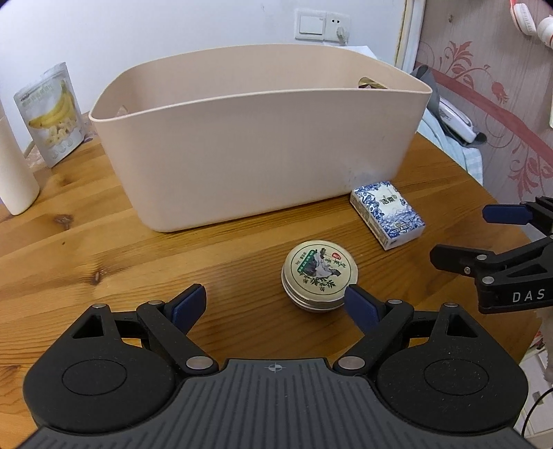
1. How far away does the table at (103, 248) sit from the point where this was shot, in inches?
Roughly 8.0 inches from the viewpoint.
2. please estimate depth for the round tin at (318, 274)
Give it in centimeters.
Close to 17.0 centimeters.
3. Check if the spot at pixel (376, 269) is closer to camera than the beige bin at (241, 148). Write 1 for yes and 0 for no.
0
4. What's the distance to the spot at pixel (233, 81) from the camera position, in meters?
0.298 meters or so.
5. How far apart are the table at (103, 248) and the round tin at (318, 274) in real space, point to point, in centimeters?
Best guess: 19.3 centimeters.
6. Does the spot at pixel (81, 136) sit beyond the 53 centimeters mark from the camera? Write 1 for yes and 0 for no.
0
